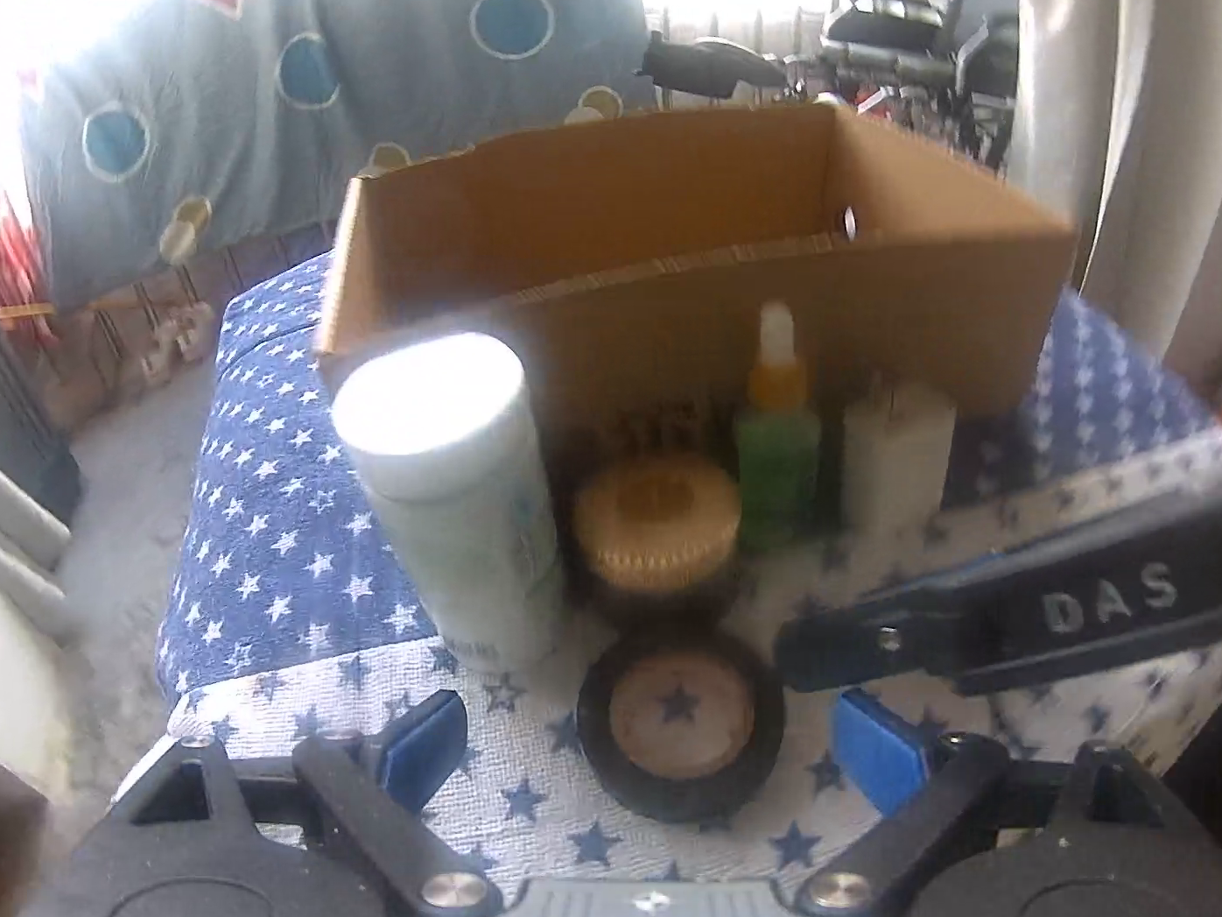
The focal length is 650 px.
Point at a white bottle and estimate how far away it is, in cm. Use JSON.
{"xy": [436, 430], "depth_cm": 15.5}
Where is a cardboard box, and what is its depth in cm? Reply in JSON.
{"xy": [621, 252], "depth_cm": 40.9}
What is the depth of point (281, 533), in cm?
28.8
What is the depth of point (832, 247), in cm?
20.6
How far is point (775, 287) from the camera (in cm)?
21.3
